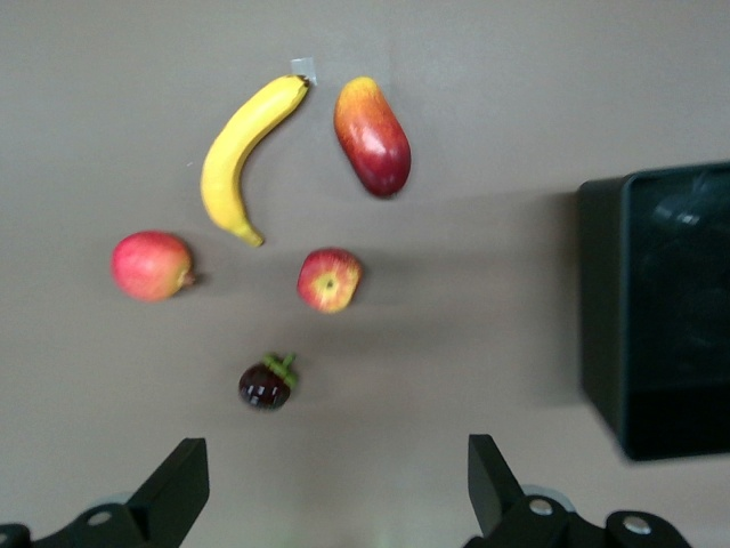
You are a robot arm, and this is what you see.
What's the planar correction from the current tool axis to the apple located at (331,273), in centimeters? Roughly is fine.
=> 3 cm to the left; 4 cm up.
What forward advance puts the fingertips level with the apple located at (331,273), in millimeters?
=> 307 mm.
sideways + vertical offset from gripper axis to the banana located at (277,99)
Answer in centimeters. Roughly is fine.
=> 8 cm to the left; 22 cm up.
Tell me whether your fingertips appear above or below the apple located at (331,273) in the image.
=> Below.
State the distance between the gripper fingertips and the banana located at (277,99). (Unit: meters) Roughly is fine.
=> 0.38 m.
